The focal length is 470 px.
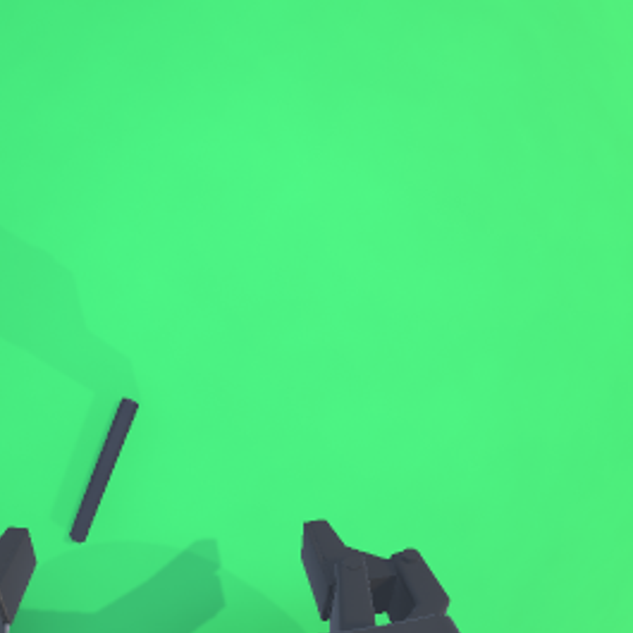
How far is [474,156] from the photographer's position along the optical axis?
17.3 centimetres

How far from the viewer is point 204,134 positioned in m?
0.144

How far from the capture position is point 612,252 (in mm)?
198

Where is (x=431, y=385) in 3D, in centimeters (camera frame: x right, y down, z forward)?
(4.2, 2.4, 16.8)

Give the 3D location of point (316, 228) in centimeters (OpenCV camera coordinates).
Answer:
(0.1, -2.9, 15.5)

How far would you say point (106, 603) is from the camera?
0.442ft

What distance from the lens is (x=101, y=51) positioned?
0.133 m

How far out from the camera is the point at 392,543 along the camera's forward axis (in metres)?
0.166

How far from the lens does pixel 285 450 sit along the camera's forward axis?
0.501 ft

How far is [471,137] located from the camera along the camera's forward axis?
173 mm

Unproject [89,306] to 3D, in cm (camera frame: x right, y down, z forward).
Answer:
(-7.0, -0.4, 13.4)

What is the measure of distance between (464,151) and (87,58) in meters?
0.140

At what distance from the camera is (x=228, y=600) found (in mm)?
148
